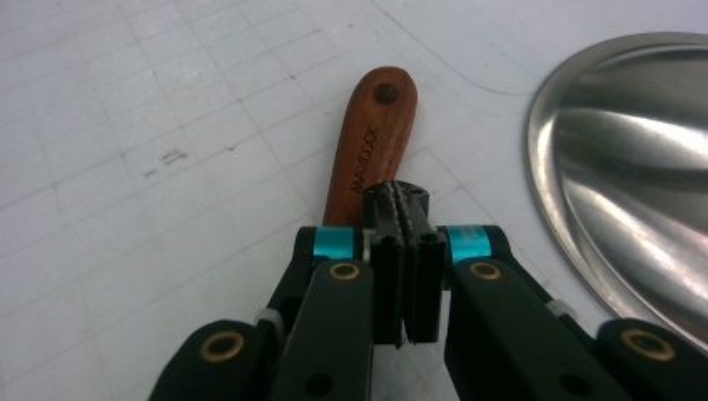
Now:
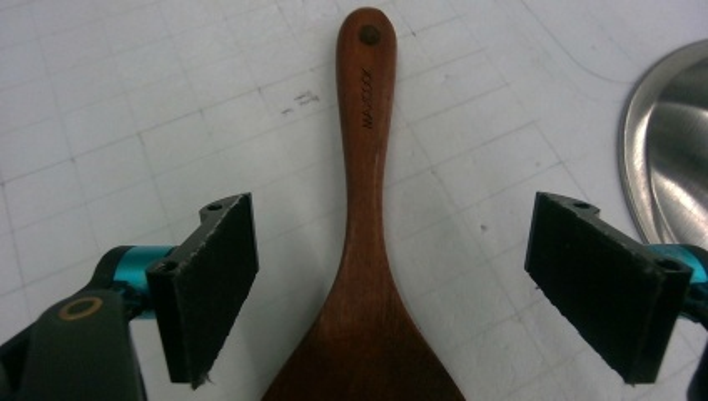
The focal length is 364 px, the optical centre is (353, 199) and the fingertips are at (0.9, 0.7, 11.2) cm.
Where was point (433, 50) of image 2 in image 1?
[313, 91]
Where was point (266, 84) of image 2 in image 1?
[130, 148]
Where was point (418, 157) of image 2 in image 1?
[294, 203]
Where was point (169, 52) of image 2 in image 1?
[30, 129]
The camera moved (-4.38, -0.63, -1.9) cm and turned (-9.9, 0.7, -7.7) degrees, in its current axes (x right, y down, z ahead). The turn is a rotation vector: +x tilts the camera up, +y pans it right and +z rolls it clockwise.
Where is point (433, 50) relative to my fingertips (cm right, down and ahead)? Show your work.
Same point in image 1: (313, 91)
Lens distortion: small
Corrected for the turn = (313, 91) rotated by (9.9, -0.7, 7.7) degrees = (326, 13)
Parallax in x = 326 - 433 = -107 px
Pixels from centre = 326 - 353 = -27 px
Depth = (focal length · move right - pixels from centre · move ahead) / parallax = (364 · (-4.38) - (-27) · (-1.9)) / (-107) = (-1594.32 - 51.3) / (-107) = -1645.62 / (-107) = 15.4 cm
Right of the camera = (x - centre x) · depth / focal length = (433 - 353) · 15.4 / 364 = 3.4 cm
Down from the camera = (y - centre y) · depth / focal length = (50 - 199) · 15.4 / 364 = -6.3 cm
Offset = (right, down, depth) - fingertips = (3.4, -6.3, 15.4) - (0.9, 0.7, 11.2) = (2.5, -7.0, 4.2) cm
Would the fingertips close on that exact spot? no
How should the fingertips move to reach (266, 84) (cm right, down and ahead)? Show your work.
Same point in image 1: (130, 148)
Lens distortion: small
Corrected for the turn = (130, 148) rotated by (9.9, -0.7, 7.7) degrees = (127, 49)
Parallax in x = 127 - 266 = -139 px
Pixels from centre = 127 - 353 = -226 px
Depth = (focal length · move right - pixels from centre · move ahead) / parallax = (364 · (-4.38) - (-226) · (-1.9)) / (-139) = (-1594.32 - 429.4) / (-139) = -2023.72 / (-139) = 14.6 cm
Right of the camera = (x - centre x) · depth / focal length = (266 - 353) · 14.6 / 364 = -3.5 cm
Down from the camera = (y - centre y) · depth / focal length = (84 - 199) · 14.6 / 364 = -4.6 cm
Offset = (right, down, depth) - fingertips = (-3.5, -4.6, 14.6) - (0.9, 0.7, 11.2) = (-4.4, -5.3, 3.4) cm
Would the fingertips close on that exact spot? no
